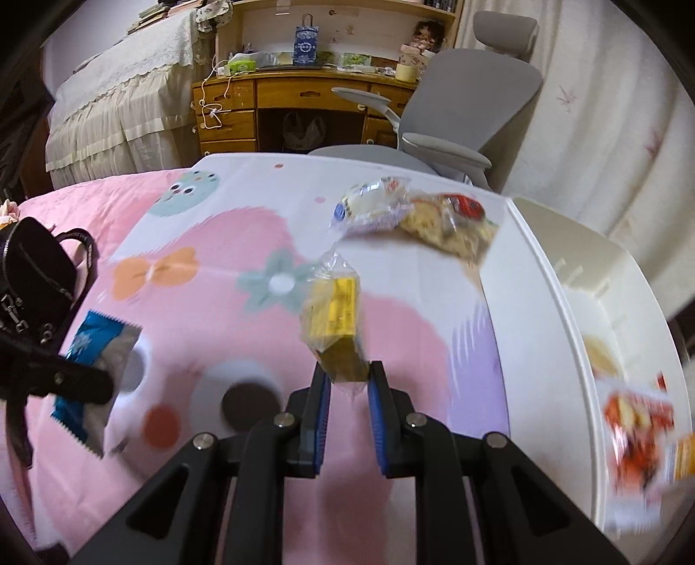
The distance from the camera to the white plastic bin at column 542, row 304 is 13.8 cm.
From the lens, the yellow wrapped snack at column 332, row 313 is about 9.2 cm away.
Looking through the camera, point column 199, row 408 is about 14.6 cm away.
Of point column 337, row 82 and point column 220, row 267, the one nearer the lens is point column 220, row 267.
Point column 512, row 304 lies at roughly 17.7 cm from the camera.
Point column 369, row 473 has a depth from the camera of 13.6 cm.
